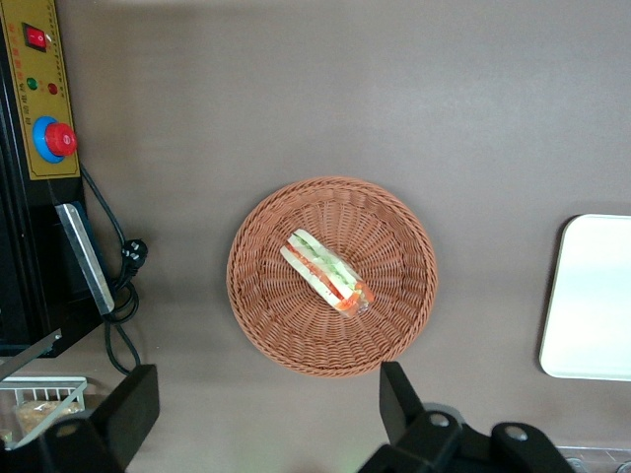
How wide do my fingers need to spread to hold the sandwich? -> Something like 2.0 in.
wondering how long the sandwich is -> around 5.9 in
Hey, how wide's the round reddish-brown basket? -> Around 11.6 in across.
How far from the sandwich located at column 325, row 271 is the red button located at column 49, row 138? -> The distance is about 15.2 in.
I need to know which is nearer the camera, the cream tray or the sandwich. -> The sandwich, it seems.
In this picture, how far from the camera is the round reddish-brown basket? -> 22.7 in, roughly.
